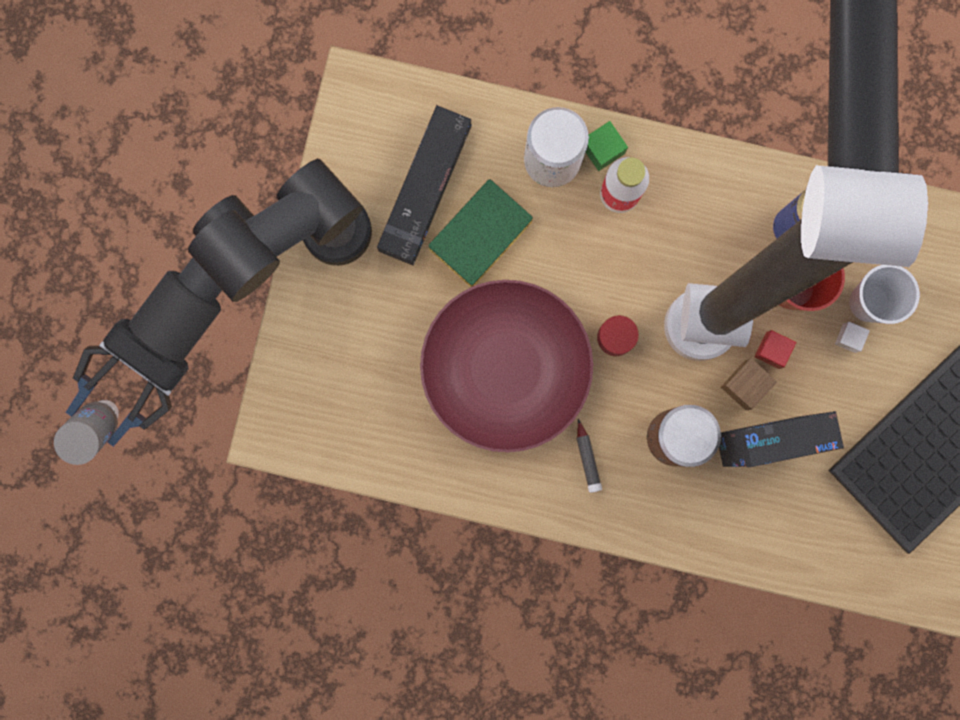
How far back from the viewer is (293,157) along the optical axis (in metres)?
2.601

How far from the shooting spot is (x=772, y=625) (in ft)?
8.338

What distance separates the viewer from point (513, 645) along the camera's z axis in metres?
2.538

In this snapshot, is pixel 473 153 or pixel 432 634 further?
pixel 432 634

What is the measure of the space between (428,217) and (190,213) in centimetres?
108.1

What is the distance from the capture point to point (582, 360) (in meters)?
1.619

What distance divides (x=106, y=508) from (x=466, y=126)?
1.249 metres

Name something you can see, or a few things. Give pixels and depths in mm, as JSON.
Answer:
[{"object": "box", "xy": [781, 440], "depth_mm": 1471}, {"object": "can", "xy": [684, 436], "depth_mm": 1523}]

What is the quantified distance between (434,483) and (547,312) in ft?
0.770

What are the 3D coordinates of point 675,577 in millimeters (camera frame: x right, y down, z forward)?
(348, 387, 2547)

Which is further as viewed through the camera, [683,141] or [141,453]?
[141,453]

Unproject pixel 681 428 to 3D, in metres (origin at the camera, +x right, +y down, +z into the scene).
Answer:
(0.215, 0.073, 1.524)

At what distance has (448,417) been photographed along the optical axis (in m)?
1.613

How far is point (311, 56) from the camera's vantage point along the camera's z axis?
2614mm

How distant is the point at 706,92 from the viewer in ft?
8.565

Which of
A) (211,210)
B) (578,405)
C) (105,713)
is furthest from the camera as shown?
(105,713)

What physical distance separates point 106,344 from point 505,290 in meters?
0.443

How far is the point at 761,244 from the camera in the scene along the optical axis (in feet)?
5.449
